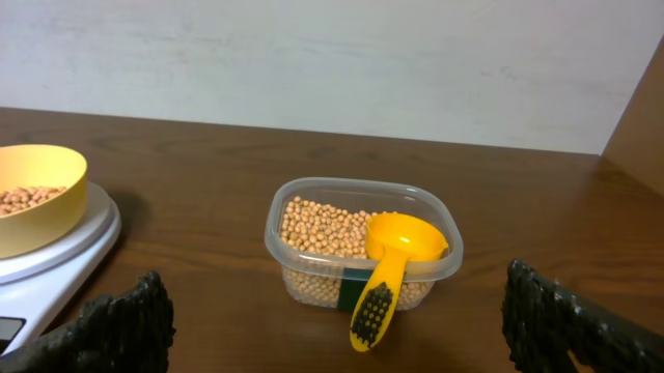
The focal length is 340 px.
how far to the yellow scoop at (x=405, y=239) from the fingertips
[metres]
0.215 m
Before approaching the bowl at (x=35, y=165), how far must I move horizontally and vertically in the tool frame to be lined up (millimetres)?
Left: 276 mm / down: 42 mm
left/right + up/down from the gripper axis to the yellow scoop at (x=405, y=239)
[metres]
Right: 0.066 m / down: 0.097 m
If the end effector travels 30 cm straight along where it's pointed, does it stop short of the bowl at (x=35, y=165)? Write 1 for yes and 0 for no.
0
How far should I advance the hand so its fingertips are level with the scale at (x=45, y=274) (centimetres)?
14.0 cm
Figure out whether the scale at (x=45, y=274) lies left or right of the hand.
Left
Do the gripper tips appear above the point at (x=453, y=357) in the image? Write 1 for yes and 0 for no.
1
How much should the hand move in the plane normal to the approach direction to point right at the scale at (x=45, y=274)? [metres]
Left: 0.229 m / down: 0.105 m
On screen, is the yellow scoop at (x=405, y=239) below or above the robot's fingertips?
Above
